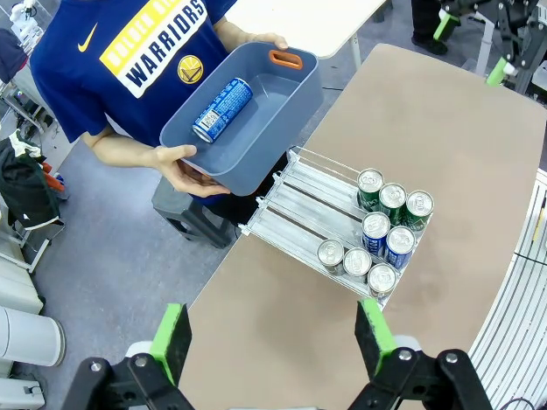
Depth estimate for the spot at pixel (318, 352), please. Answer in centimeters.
61.4 cm

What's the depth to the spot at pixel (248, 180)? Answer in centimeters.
50.6 cm

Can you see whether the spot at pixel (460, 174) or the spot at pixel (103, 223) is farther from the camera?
The spot at pixel (103, 223)

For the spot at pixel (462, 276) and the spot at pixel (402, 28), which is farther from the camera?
The spot at pixel (402, 28)

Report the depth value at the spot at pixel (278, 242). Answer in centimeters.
73.5 cm

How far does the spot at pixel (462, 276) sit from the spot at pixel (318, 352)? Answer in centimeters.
35.1 cm

